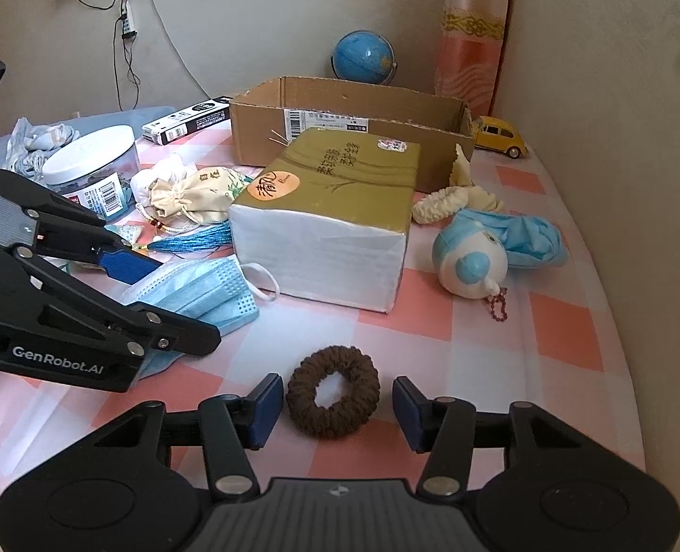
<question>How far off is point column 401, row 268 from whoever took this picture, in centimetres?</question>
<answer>18.1</answer>
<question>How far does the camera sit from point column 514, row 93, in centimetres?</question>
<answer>59.4</answer>
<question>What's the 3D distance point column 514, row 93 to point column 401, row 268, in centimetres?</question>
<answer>65.1</answer>
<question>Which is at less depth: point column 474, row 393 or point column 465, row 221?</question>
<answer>point column 474, row 393</answer>
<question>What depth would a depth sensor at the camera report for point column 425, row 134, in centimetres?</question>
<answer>27.2</answer>
